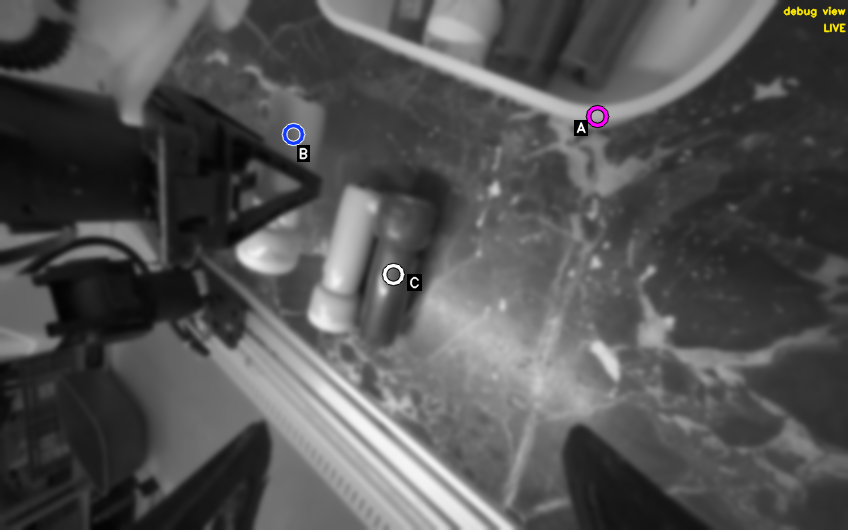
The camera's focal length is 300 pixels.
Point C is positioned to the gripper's left.
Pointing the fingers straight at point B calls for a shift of 8.1 cm to the left and 7.3 cm up.
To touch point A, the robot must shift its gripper 8.0 cm to the right, 8.4 cm up and 8.5 cm forward.
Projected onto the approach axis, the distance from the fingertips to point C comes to 14.5 cm.
